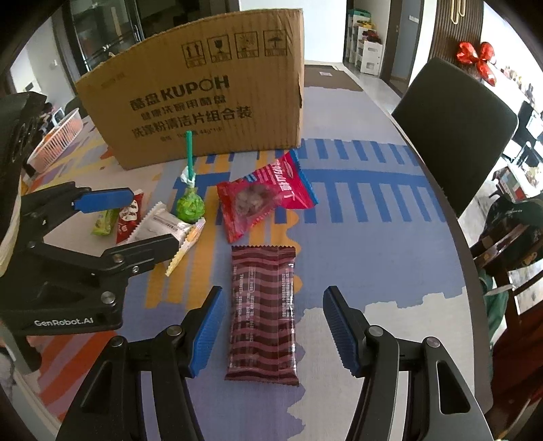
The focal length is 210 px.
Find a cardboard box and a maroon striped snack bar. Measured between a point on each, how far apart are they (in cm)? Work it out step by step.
Cardboard box: at (225, 77), depth ≈ 13.4 cm
Maroon striped snack bar: at (263, 342), depth ≈ 11.7 cm
Difference across the image ≈ 20.0 cm
Depth difference = 13.4 − 11.7 = 1.7 cm
Straight-line distance = √(difference across the image² + depth difference²) = √(20.0² + 1.7²) = 20.1 cm
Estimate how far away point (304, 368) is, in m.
0.12
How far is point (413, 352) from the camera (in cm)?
6.1
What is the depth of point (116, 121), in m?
0.15
